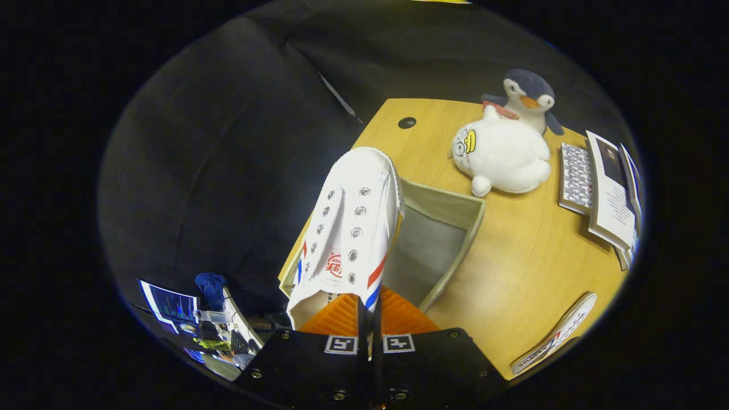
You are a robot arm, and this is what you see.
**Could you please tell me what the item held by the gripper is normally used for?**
Wearing on a foot

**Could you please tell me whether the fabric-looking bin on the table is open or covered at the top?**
The bin is open at the top.

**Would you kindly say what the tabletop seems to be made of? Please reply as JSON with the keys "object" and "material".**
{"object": "tabletop", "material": "wood or wood-effect board"}

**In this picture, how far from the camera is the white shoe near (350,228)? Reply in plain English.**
It's 13.8 cm away.

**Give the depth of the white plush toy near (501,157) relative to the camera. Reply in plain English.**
Approximately 23.2 cm.

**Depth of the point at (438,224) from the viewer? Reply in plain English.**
Roughly 33.6 cm.

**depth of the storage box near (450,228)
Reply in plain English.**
Around 32.1 cm.

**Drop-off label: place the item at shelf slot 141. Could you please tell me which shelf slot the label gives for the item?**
The label gives shelf slot 141.

